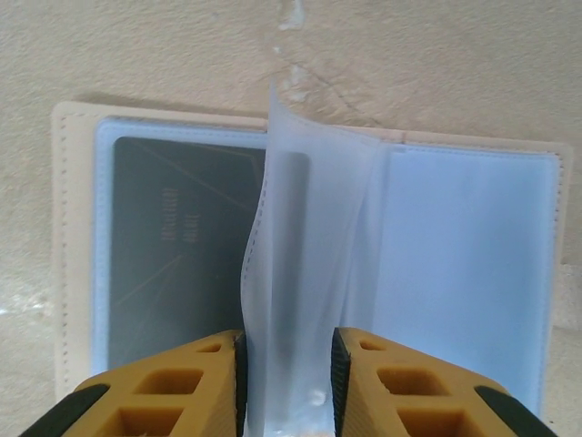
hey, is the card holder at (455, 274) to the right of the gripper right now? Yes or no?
yes
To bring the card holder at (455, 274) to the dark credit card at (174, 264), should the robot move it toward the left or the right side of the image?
left
